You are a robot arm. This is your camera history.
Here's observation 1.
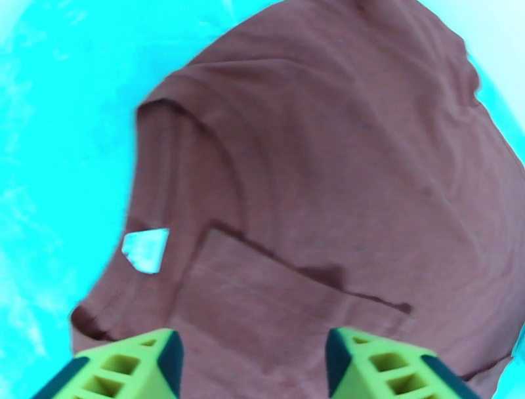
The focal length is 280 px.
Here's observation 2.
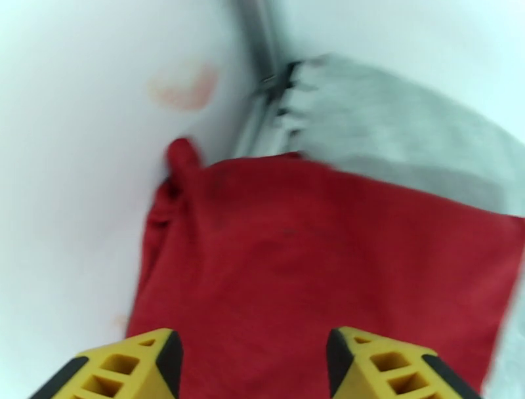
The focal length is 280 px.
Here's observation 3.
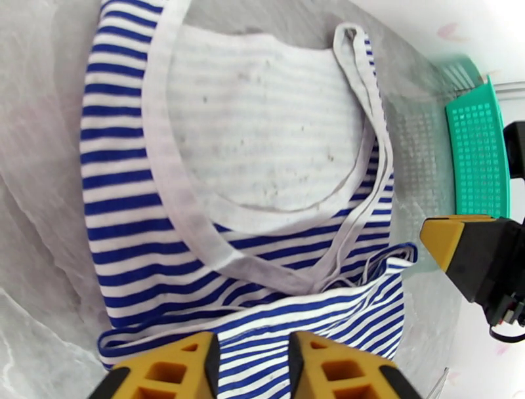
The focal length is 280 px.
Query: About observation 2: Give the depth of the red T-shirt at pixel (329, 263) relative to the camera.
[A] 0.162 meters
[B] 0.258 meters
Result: A
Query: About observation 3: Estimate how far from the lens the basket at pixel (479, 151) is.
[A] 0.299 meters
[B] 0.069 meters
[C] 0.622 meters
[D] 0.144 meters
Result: A
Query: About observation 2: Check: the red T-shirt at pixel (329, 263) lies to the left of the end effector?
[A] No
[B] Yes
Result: A
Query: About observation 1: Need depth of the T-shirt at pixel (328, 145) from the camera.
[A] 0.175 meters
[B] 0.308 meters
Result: A
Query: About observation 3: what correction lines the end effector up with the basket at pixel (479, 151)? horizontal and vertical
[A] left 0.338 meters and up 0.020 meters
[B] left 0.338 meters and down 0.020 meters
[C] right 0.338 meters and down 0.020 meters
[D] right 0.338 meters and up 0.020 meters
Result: D
